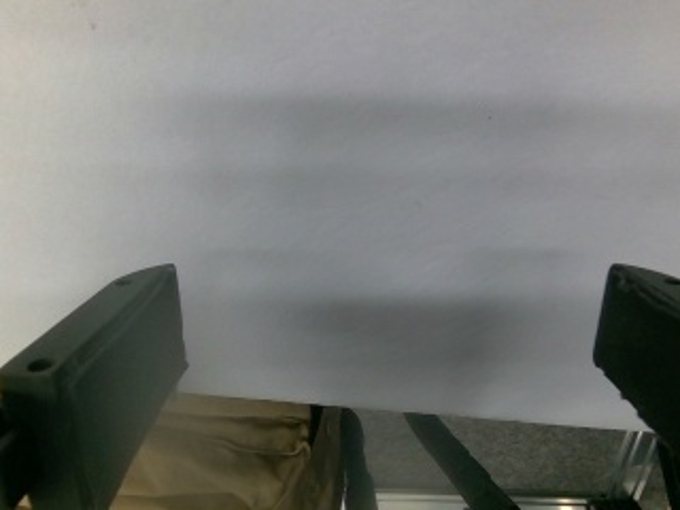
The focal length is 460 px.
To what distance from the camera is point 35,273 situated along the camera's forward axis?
130 millimetres

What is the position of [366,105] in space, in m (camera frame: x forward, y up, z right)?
(0.112, 0.036, 0.006)

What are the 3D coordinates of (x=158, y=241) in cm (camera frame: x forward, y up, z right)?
(12.6, 0.4, -4.9)

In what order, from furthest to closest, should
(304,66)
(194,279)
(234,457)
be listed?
(234,457), (194,279), (304,66)

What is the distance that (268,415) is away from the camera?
0.722ft

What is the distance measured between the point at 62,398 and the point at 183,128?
0.245 feet

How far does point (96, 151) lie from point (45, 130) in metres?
0.01

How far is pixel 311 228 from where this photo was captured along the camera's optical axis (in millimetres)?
124

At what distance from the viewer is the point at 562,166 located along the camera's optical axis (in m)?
0.12

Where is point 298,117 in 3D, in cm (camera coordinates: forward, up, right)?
(11.3, 3.4, -1.0)

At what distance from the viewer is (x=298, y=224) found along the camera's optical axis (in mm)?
124

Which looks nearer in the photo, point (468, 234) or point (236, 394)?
point (468, 234)

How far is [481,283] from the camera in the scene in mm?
131

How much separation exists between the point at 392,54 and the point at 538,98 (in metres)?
0.04

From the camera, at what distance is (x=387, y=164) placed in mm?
117

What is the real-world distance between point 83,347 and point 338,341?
83 millimetres

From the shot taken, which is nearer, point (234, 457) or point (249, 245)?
point (249, 245)

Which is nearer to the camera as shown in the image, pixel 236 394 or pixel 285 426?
pixel 236 394

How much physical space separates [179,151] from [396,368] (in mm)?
88

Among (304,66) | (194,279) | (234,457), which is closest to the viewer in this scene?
(304,66)

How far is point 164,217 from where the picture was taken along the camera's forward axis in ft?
0.41

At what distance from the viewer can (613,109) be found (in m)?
0.11
